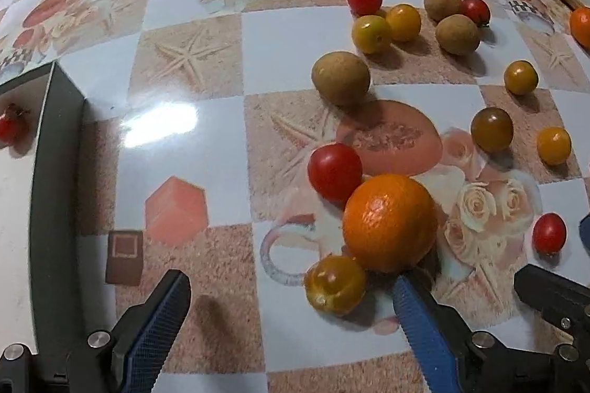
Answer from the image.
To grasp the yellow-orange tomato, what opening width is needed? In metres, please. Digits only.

0.023

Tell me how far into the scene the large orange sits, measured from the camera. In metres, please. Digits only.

0.103

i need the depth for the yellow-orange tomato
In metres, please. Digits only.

0.110

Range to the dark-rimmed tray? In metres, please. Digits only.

0.118

